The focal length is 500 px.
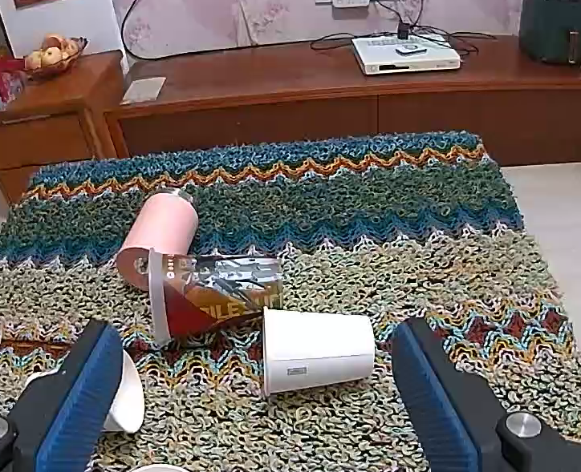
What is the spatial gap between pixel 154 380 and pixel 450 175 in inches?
16.32

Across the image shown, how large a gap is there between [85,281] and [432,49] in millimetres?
1355

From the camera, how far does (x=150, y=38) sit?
5.552ft

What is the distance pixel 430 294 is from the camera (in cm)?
45.9

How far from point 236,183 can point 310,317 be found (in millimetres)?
280

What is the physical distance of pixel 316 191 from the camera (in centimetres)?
58.8

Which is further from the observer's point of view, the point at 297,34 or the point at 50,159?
the point at 297,34

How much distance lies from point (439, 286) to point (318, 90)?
1.062 meters

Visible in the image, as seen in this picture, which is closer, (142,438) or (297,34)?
(142,438)

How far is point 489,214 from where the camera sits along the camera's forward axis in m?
0.532

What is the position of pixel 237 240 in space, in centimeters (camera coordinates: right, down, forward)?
(-5.7, 0.6, 54.1)

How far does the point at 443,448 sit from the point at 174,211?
44.7 cm

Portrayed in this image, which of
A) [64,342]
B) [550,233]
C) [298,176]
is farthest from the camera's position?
[550,233]

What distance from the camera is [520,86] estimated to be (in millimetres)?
1396

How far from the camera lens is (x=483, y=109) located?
1.447m

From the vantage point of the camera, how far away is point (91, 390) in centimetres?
9.2

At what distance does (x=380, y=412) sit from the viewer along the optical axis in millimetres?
377

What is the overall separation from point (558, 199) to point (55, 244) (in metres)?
1.511

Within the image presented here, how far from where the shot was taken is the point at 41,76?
1.447 meters

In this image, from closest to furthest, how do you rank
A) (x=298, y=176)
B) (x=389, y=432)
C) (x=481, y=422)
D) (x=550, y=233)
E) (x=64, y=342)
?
1. (x=481, y=422)
2. (x=389, y=432)
3. (x=64, y=342)
4. (x=298, y=176)
5. (x=550, y=233)

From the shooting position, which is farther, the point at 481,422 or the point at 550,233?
the point at 550,233

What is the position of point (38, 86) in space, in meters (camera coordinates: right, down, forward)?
(-0.816, -0.477, 1.409)

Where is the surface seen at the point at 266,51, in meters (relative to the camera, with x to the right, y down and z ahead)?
(-0.082, -0.652, 1.671)
